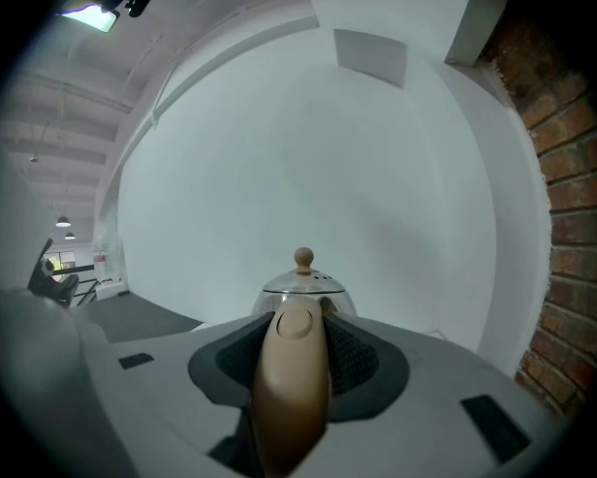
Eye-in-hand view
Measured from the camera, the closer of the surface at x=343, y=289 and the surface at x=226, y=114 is the surface at x=343, y=289.
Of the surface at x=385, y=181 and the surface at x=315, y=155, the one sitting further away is the surface at x=315, y=155.
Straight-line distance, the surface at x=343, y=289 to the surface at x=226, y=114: twenty-eight inches.
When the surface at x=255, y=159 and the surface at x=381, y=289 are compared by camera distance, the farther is the surface at x=255, y=159.
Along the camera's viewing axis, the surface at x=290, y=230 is fourteen inches out.
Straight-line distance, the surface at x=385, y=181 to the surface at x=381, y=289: ten inches.
